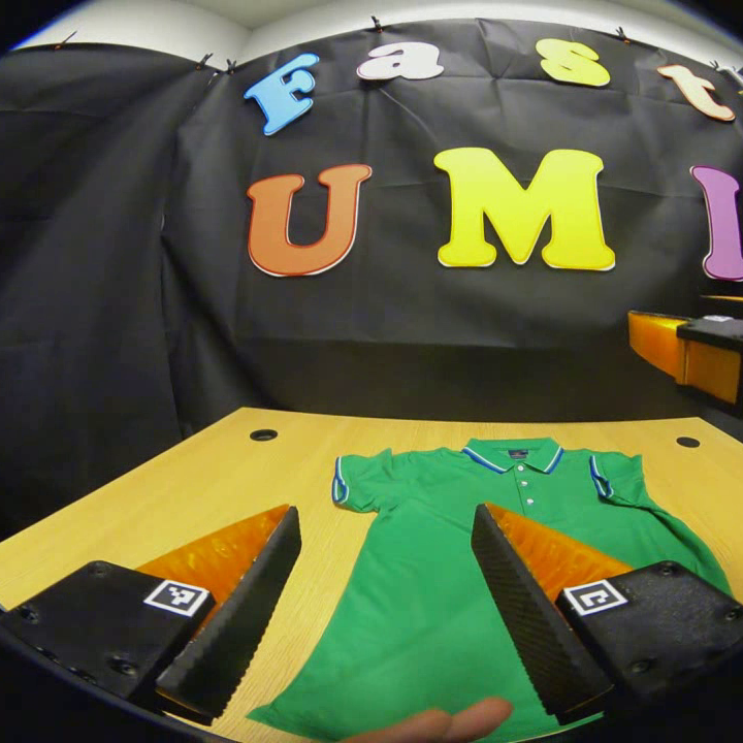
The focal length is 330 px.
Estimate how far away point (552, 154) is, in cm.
47.6
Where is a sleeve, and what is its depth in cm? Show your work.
Pixel: (366, 476)
Endpoints: (332, 480), (399, 480)
Size in the image = 399 - 332 = 67 px
Actual size: about 9.5 cm
Depth = focal length * actual size / size in the image = 330 * 9.5 / 67 = 46.8 cm
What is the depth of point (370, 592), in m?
0.239
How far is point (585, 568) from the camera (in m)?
0.075
